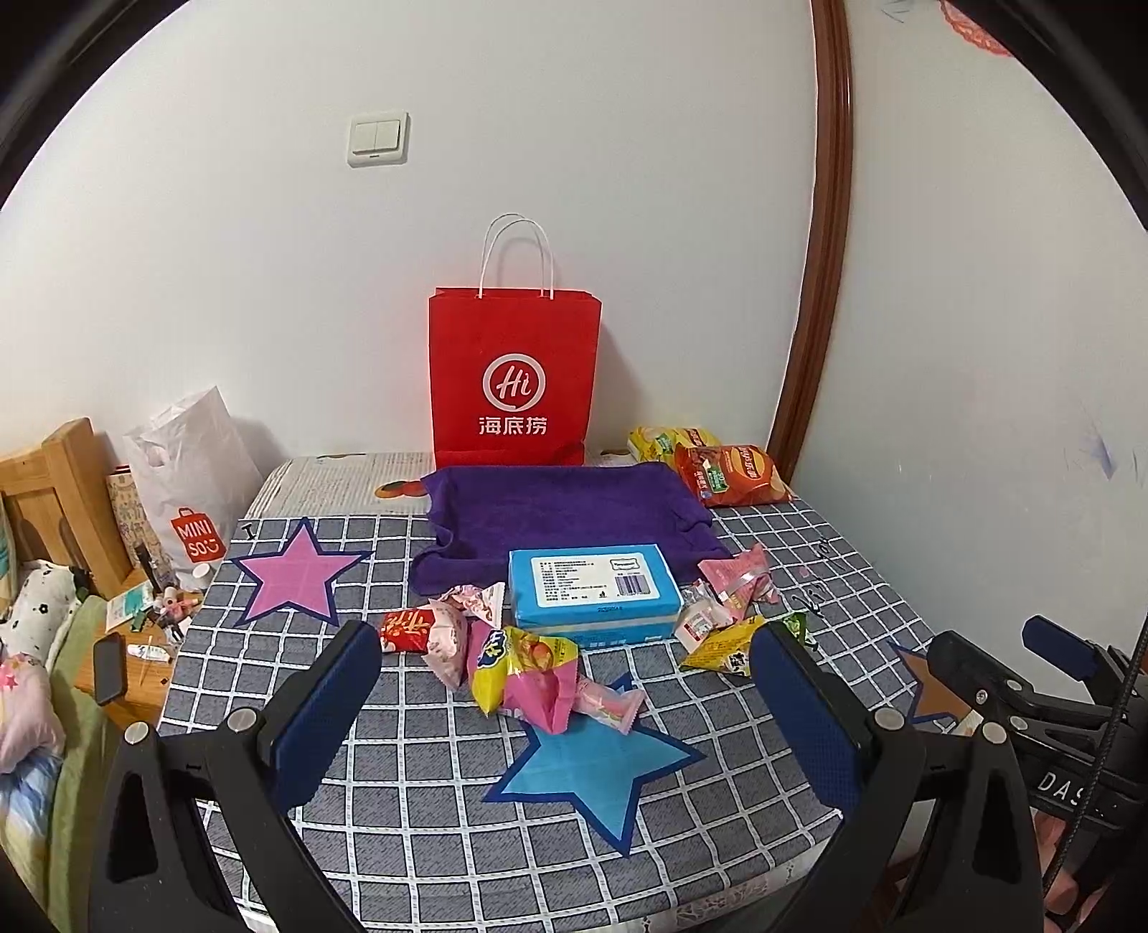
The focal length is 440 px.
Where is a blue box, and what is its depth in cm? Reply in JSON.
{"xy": [600, 597], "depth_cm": 39.3}
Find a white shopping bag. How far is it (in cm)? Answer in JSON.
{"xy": [197, 477], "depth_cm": 48.1}
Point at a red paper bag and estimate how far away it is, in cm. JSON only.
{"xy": [511, 354], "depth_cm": 55.7}
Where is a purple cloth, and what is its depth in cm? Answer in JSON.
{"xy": [488, 513], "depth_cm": 58.1}
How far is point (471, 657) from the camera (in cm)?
35.9
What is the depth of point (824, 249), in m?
0.648
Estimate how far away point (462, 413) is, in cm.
59.5
